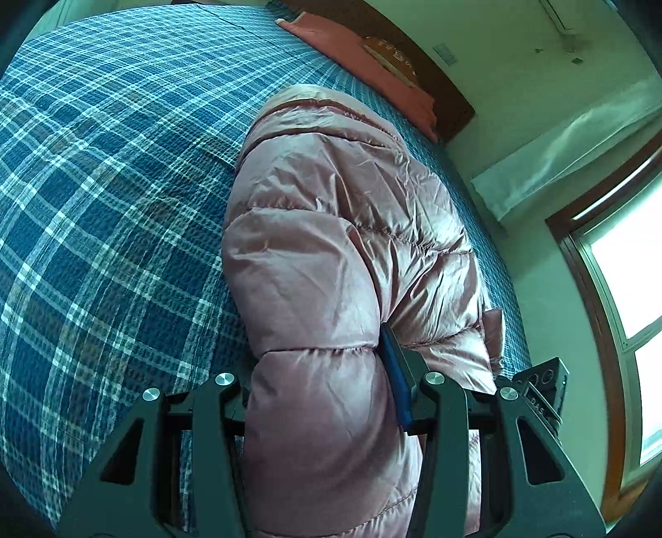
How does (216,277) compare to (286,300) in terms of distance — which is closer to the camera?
(286,300)

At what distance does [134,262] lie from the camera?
10.4cm

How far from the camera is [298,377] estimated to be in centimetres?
7.4

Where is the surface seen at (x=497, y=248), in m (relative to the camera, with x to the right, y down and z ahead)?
(0.725, -0.094, 0.937)

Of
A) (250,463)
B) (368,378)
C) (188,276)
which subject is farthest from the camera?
(188,276)

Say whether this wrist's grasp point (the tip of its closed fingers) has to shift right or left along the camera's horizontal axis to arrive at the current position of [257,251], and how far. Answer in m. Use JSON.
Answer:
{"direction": "left", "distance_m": 0.026}

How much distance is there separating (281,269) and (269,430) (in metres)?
0.053

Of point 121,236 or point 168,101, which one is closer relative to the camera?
point 121,236

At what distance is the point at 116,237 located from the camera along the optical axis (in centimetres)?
10.0

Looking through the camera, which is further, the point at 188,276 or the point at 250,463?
the point at 188,276

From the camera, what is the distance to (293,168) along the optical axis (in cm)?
9.8

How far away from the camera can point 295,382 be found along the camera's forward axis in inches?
2.86

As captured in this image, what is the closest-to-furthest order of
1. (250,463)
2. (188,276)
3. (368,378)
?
(250,463)
(368,378)
(188,276)

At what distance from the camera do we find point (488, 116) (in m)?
1.274

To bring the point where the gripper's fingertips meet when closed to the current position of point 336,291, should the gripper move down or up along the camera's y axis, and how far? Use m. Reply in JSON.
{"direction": "up", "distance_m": 0.027}

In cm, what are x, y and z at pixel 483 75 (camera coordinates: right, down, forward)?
(104.7, -133.4, 113.2)

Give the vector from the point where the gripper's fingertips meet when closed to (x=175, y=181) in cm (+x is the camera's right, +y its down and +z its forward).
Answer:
(-10.0, -9.2, 0.8)

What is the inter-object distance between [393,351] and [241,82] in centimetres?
33.4

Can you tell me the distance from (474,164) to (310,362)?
1663 mm

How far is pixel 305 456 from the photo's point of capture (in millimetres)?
62

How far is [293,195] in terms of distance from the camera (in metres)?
0.094

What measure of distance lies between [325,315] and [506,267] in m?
1.076

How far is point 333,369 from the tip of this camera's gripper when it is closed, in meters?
0.053

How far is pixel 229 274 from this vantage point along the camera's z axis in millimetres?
91

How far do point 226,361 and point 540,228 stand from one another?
116.6cm

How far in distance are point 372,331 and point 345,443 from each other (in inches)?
1.68

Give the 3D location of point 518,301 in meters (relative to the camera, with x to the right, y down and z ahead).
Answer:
(0.721, 0.119, 0.784)
